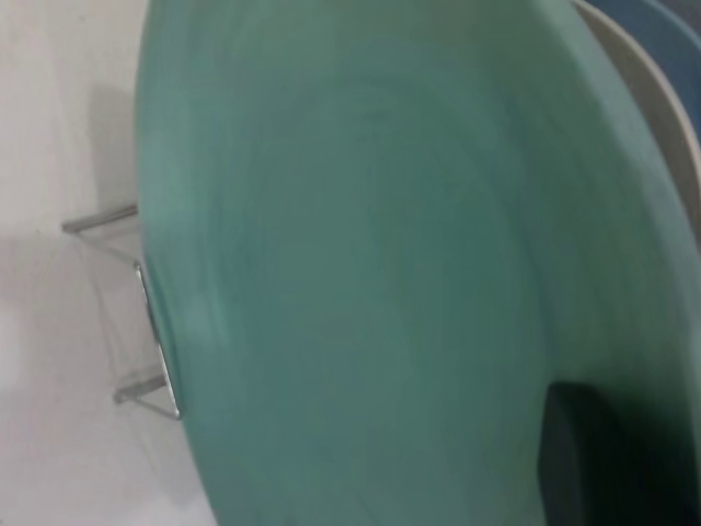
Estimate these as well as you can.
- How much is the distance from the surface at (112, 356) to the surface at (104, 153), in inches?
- Roughly 3.9 in.
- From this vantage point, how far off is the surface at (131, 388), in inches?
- 13.1 in from the camera.
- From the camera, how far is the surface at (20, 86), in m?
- Roughly 0.305 m.
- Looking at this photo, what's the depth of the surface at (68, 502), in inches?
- The camera is 12.6 in from the surface at (68, 502).
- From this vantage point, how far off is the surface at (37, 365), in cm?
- That's 31.1 cm.
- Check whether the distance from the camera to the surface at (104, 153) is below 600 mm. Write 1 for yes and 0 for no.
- 1
